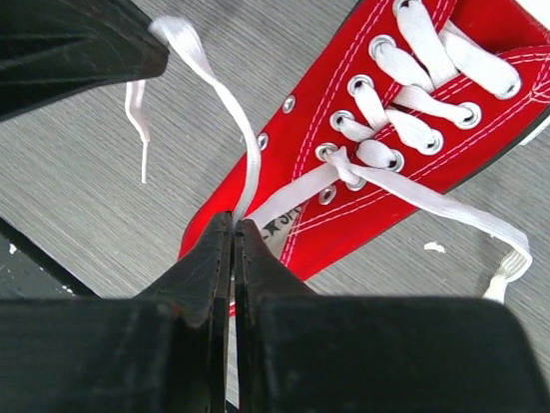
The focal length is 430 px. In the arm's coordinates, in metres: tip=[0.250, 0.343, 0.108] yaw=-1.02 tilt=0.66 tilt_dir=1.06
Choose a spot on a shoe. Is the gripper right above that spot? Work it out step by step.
Shoe: at (493, 20)
Spot straight below the gripper: (271, 183)
Offset right in the picture ≈ 0.076 m
Offset up in the picture ≈ 0.068 m
Picture right, in the arm's axes = (cos(yaw), sin(yaw)) = (cos(-1.02), sin(-1.02)) = (0.523, -0.852)
Picture up, in the arm's axes = (-sin(yaw), cos(yaw)) = (0.852, 0.523)
Move = offset right × picture right + offset up × picture up = 0.076 × (0.523, -0.852) + 0.068 × (0.852, 0.523) = (0.098, -0.029) m
New position = tip + move = (0.250, 0.343) + (0.098, -0.029) = (0.348, 0.314) m
Distance to move = √(0.098² + (-0.029)²) = 0.102 m
Lined up (within 0.02 m)? 0.102 ≥ 0.02, so no
